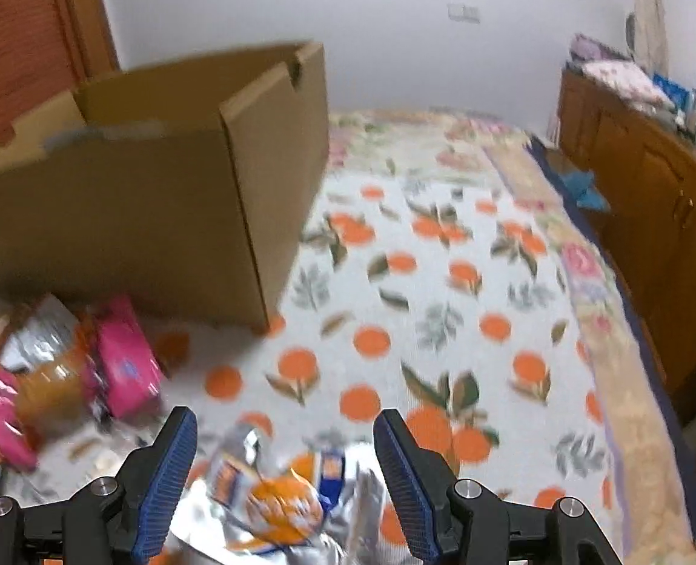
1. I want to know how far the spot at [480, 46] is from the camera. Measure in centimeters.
The camera is 160.0 centimeters from the spot at [480, 46].
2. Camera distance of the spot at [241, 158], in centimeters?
Maybe 13.8 centimeters.
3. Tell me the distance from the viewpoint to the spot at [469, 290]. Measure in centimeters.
It's about 23.0 centimeters away.
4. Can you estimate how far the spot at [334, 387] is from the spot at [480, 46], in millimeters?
Around 2067 millimeters.
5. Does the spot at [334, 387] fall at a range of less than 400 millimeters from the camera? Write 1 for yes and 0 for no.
1
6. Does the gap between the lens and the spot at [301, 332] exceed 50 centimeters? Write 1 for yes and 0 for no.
0
